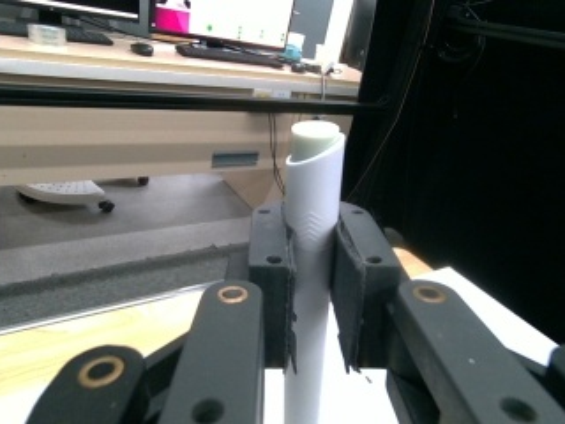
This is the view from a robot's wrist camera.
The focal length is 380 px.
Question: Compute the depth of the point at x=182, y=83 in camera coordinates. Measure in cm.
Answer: 127 cm

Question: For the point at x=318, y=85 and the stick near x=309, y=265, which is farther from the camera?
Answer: The point at x=318, y=85

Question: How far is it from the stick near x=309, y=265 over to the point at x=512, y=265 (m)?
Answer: 1.47 m

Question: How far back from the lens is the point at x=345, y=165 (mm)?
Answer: 1546 mm

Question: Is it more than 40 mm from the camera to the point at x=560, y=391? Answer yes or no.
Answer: Yes

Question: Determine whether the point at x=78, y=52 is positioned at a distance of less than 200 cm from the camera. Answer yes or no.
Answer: Yes

